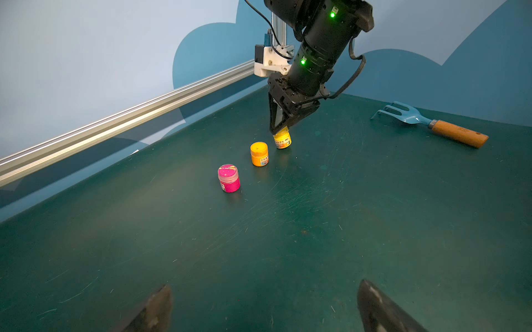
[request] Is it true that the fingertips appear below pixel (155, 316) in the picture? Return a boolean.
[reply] false
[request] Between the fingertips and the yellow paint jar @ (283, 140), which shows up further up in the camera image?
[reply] the yellow paint jar @ (283, 140)
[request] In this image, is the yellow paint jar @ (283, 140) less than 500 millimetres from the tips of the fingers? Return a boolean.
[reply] true
